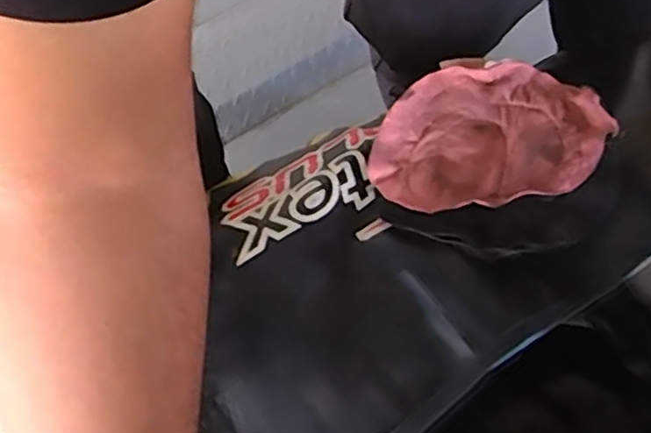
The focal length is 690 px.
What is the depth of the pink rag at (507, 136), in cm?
51.5
